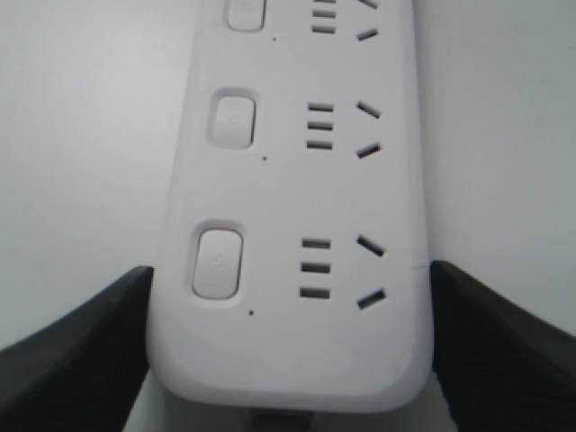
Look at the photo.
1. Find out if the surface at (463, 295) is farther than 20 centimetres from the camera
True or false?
False
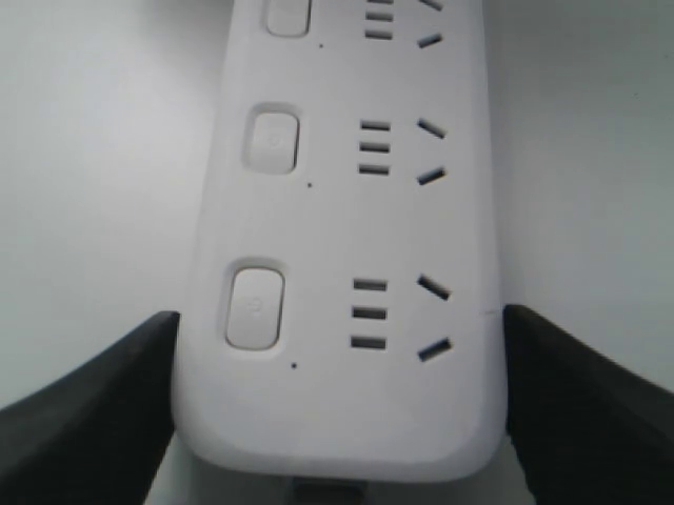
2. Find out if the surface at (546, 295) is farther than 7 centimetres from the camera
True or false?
True
